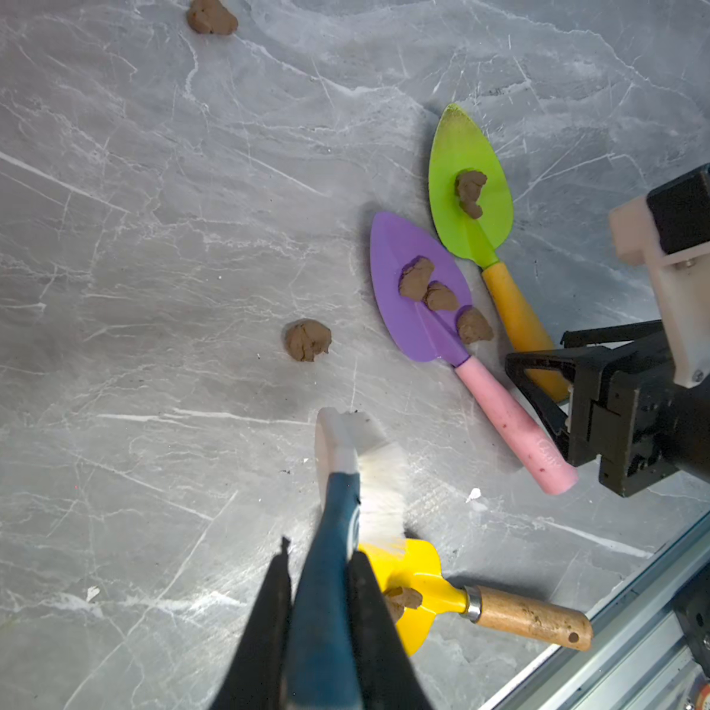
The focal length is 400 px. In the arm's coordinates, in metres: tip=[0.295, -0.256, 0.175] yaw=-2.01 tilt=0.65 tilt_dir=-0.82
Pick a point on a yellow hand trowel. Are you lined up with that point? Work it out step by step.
Yellow hand trowel: pixel (462, 149)
Where the gripper would land if lowered vertically: (322, 574)
Offset right in the picture ~ 0.149 m
Offset up in the picture ~ 0.214 m
Picture right, in the arm's axes = (cos(yaw), sin(yaw)) = (cos(-2.01), sin(-2.01)) = (-0.425, -0.905)
Picture up, in the arm's axes = (-sin(yaw), cos(yaw)) = (0.905, -0.425)
Move = offset right * picture right + offset up * picture up = 0.149 * (-0.425, -0.905) + 0.214 * (0.905, -0.425) = (0.130, -0.226) m
Goal = tip + move = (0.295, -0.256) + (0.130, -0.226) = (0.425, -0.482) m
Length of the move = sqrt(0.130**2 + (-0.226)**2) = 0.261 m
Lined up (within 0.02 m)? 0.261 >= 0.02, so no
